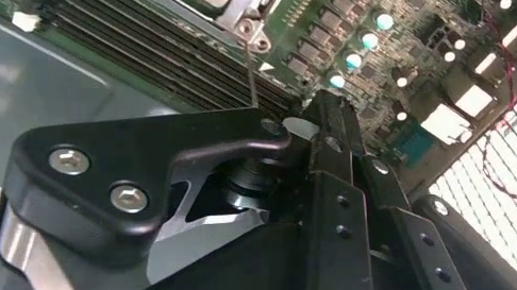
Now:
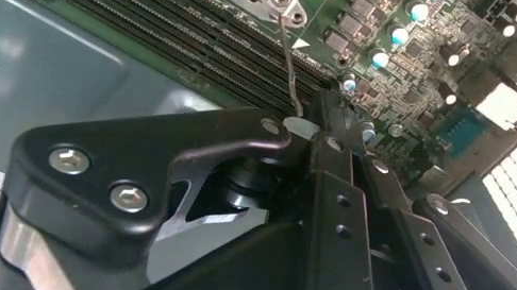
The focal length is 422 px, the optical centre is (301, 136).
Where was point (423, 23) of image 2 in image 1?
[375, 49]
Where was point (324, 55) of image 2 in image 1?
[288, 77]
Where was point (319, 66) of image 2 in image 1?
[284, 86]
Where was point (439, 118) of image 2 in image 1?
[395, 131]
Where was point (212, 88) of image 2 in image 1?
[187, 105]
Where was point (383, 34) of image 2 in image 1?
[339, 58]
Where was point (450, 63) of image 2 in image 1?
[399, 84]
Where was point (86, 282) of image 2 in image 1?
on the gripper
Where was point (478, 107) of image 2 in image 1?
[422, 124]
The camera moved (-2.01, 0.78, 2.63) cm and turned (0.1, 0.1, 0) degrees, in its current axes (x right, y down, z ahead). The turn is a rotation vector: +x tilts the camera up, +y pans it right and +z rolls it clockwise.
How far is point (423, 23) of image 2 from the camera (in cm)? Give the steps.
Same point in image 1: (375, 49)
Lens distortion: small
Without the rotation = (375, 49) rotated by (-0.1, -0.1, 0) degrees = (374, 50)
Disparity in x = 374 − 423 = -49 px
Pixels from centre = 374 − 301 = 73 px
Depth = (focal length × move right − pixels from centre × move ahead) ÷ disparity = (422 × (-2.01) − 73 × 2.63) ÷ (-49) = (-848.22 − 191.99) ÷ (-49) = -1040.21 ÷ (-49) = 21.2 cm
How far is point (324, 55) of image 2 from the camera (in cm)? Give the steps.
Same point in image 1: (288, 77)
Lens distortion: small
Without the rotation = (288, 77) rotated by (-0.1, -0.1, 0) degrees = (287, 78)
Disparity in x = 287 − 324 = -37 px
Pixels from centre = 287 − 301 = -14 px
Depth = (focal length × move right − pixels from centre × move ahead) ÷ disparity = (422 × (-2.01) − (-14) × 2.63) ÷ (-37) = (-848.22 − (-36.82)) ÷ (-37) = -811.4 ÷ (-37) = 21.9 cm
